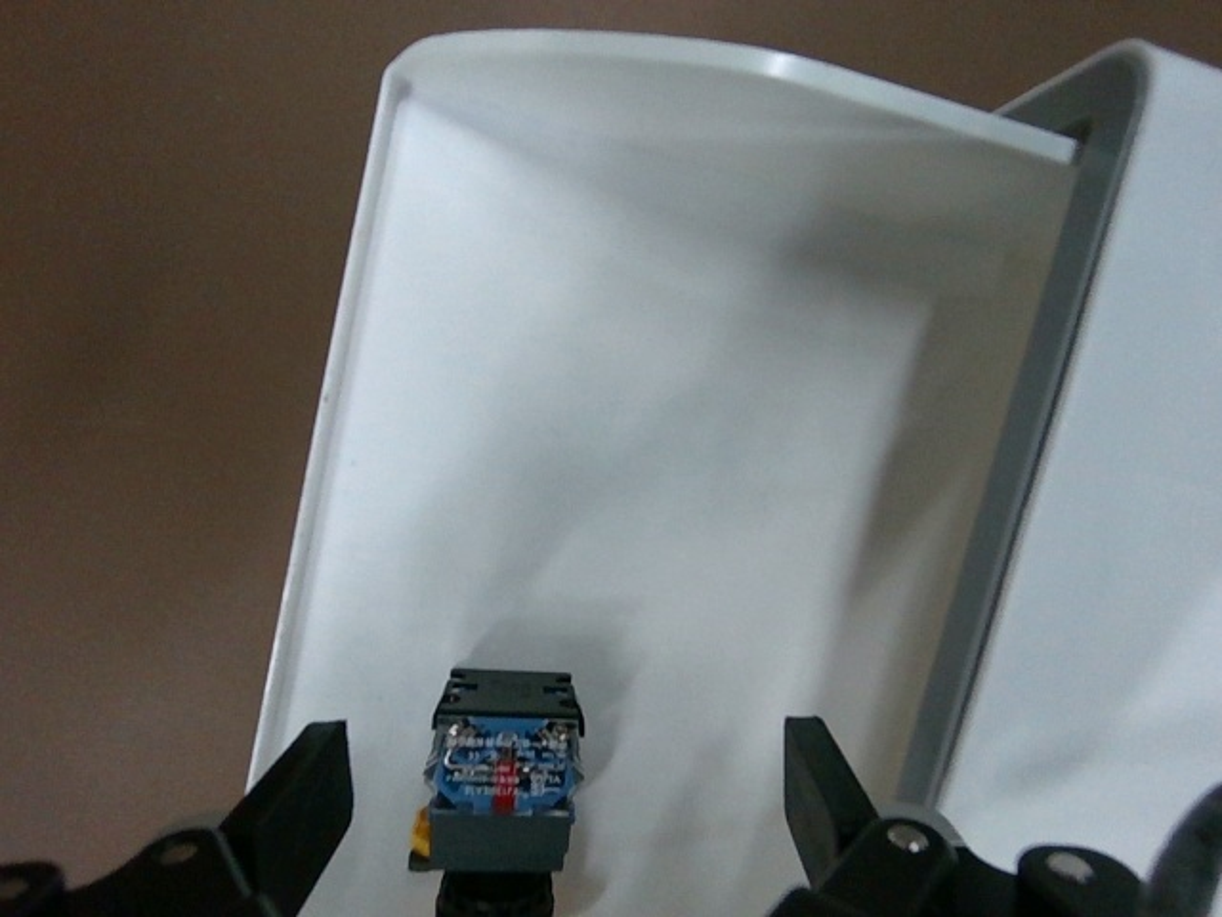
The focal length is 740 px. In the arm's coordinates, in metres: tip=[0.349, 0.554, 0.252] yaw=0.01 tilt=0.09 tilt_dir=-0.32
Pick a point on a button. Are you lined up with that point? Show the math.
Button: pixel (503, 772)
Going straight down, the gripper lands at: (565, 695)
Offset right in the picture ~ -0.015 m
Offset up in the picture ~ -0.013 m
Picture right, in the arm's axes = (cos(yaw), sin(yaw)) = (cos(0.01), sin(0.01)) = (1.000, 0.010)
Picture up, in the arm's axes = (-sin(yaw), cos(yaw)) = (-0.010, 1.000)
Move = offset right * picture right + offset up * picture up = -0.015 * (1.000, 0.010) + (-0.013) * (-0.010, 1.000) = (-0.015, -0.013) m
Target = tip + move = (0.349, 0.554) + (-0.015, -0.013) = (0.334, 0.541) m
Distance to move = sqrt((-0.015)**2 + (-0.013)**2) = 0.01985 m
Lined up (within 0.02 m)? 0.01985 < 0.02, so yes
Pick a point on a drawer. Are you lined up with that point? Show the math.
Drawer: pixel (354, 365)
Going straight down, the gripper lands at: (565, 695)
Offset right in the picture ~ -0.050 m
Offset up in the picture ~ 0.081 m
Picture right, in the arm's axes = (cos(yaw), sin(yaw)) = (cos(0.01), sin(0.01)) = (1.000, 0.010)
Picture up, in the arm's axes = (-sin(yaw), cos(yaw)) = (-0.010, 1.000)
Move = offset right * picture right + offset up * picture up = -0.050 * (1.000, 0.010) + 0.081 * (-0.010, 1.000) = (-0.051, 0.081) m
Target = tip + move = (0.349, 0.554) + (-0.051, 0.081) = (0.298, 0.635) m
Distance to move = sqrt((-0.051)**2 + 0.081**2) = 0.096 m
Lined up (within 0.02 m)? 0.096 >= 0.02, so no
